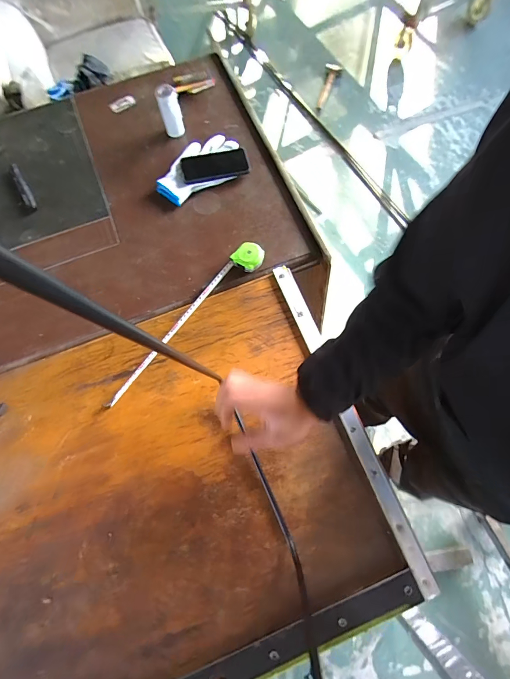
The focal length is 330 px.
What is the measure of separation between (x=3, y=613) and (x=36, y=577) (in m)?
0.07

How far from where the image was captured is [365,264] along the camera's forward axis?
1541mm

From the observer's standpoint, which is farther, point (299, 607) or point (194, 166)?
point (194, 166)

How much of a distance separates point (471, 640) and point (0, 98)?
2.43 metres

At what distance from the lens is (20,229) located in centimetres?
77.8

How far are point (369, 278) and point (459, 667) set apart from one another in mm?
1309

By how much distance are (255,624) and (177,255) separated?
702mm

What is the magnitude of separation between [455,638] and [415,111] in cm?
243.7

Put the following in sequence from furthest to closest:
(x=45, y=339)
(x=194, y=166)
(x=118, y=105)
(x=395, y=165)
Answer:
(x=395, y=165) > (x=118, y=105) > (x=194, y=166) > (x=45, y=339)

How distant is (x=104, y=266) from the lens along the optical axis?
726 millimetres

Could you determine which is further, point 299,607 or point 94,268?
point 94,268

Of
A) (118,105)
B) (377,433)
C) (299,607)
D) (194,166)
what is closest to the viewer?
(299,607)

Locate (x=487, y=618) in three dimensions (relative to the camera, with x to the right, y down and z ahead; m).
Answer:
(0.825, 0.990, 1.170)

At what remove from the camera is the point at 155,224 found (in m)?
0.76

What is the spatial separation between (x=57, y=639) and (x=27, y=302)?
604mm

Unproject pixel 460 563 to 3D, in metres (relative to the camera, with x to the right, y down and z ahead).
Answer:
(0.735, 0.801, 1.178)

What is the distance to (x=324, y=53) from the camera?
198.5 centimetres

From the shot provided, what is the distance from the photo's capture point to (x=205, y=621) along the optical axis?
54.7 cm

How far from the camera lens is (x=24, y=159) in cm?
85.4

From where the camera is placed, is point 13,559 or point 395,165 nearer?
point 13,559

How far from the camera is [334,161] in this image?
1799 mm

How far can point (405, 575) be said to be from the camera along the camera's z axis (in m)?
0.55

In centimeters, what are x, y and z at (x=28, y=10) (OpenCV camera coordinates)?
(-98.8, -143.7, 143.8)
